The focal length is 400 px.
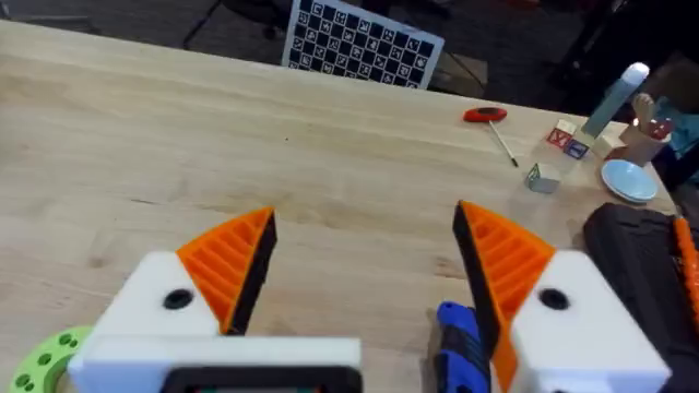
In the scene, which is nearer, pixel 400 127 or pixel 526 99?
pixel 400 127

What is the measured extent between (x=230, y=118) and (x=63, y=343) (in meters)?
0.342

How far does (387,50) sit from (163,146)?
1189 millimetres

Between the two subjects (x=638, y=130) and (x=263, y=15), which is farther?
(x=263, y=15)

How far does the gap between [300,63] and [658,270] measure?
1539 millimetres

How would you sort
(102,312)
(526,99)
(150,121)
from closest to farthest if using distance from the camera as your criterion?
(102,312)
(150,121)
(526,99)

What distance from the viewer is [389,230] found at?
1.629ft

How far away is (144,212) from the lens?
0.464m

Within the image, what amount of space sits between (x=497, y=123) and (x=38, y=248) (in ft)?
2.117

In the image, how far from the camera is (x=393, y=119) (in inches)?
25.00

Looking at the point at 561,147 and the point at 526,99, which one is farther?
the point at 526,99

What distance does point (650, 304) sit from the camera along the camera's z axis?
411 millimetres

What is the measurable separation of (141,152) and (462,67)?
202.2cm

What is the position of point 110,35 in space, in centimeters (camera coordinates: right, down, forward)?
(-133.6, -85.5, 218.9)

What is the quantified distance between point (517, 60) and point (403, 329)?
2.602m

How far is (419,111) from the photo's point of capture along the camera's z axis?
0.657 metres

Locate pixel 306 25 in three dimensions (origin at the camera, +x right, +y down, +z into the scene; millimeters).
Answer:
(-194, -674, 1625)

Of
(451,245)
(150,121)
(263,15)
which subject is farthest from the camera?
(263,15)

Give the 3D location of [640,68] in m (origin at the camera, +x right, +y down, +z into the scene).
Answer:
(0.416, -0.179, 0.579)

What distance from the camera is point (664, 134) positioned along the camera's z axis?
60.0 cm

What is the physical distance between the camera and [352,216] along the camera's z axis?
0.502m

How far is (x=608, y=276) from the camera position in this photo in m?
0.458

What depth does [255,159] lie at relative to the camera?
539 mm
